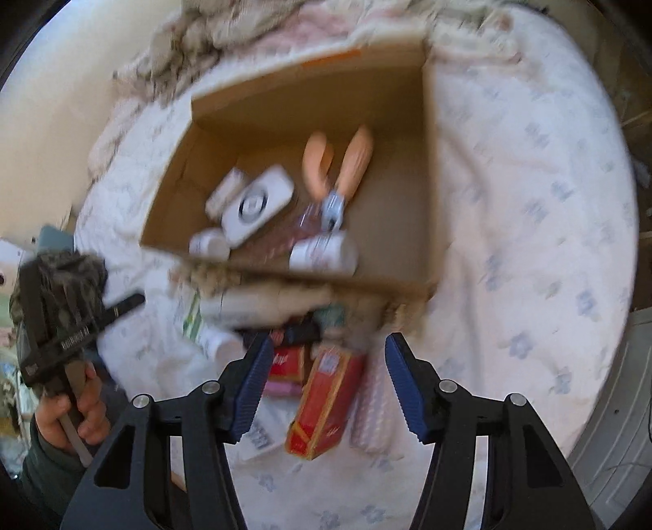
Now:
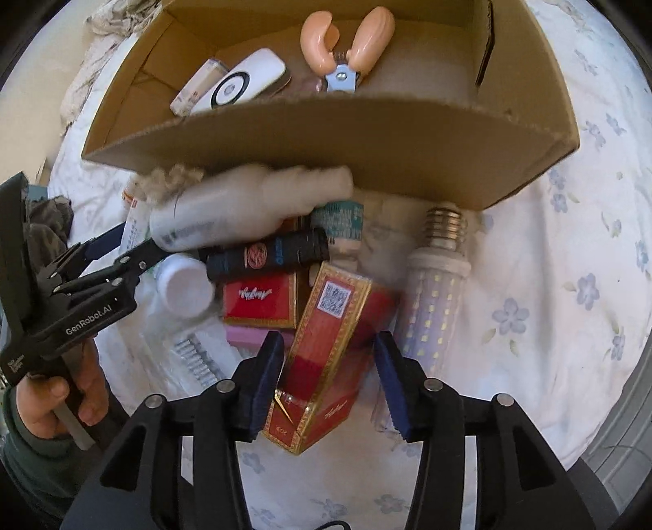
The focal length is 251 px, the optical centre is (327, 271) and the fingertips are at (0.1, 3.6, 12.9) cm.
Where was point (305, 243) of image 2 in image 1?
[306, 330]
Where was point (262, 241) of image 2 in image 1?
[279, 328]
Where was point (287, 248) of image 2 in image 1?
[295, 332]
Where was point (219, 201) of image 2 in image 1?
[251, 302]
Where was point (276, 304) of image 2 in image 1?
[289, 366]
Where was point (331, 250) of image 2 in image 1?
[324, 335]
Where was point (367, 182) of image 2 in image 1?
[346, 290]
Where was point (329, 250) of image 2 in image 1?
[323, 335]
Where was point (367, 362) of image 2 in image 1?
[350, 405]
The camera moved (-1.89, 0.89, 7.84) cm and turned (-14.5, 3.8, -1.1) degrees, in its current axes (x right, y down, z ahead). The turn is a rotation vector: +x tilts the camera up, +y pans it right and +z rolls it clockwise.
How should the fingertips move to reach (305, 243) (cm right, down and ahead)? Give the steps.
Match in image 1: (306, 330)
Lens distortion: small
Corrected for the turn = (306, 330) rotated by (14.5, -3.8, 1.1) degrees = (289, 265)
Shift in y = 265 - 243 = 22 px
Pixels from centre = 265 - 271 = -6 px
Depth = (focal length · move down - pixels from centre · move ahead) / shift = (251 · 0.89 - (-6) · 7.84) / 22 = (223.39 - (-47.04)) / 22 = 270.43 / 22 = 12.3 cm
Right of the camera = (x - centre x) · depth / focal length = (305 - 327) · 12.3 / 251 = -1.1 cm
Down from the camera = (y - centre y) · depth / focal length = (243 - 271) · 12.3 / 251 = -1.4 cm
From the fingertips = (right, down, depth) - fingertips = (-1.1, -1.4, 12.3) - (0.1, 3.6, 12.9) = (-1.2, -5.0, -0.6) cm
Is that point where the fingertips would close? no
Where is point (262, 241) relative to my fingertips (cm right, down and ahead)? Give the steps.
Match in image 1: (279, 328)
Lens distortion: too large to triangulate
Depth by eye ≈ 12.5 cm
Right of the camera = (x - centre x) · depth / focal length = (262 - 327) · 12.5 / 251 = -3.2 cm
Down from the camera = (y - centre y) · depth / focal length = (241 - 271) · 12.5 / 251 = -1.5 cm
From the fingertips = (right, down, depth) - fingertips = (-3.2, -1.5, 12.5) - (0.1, 3.6, 12.9) = (-3.3, -5.1, -0.4) cm
Is that point where the fingertips would close? no
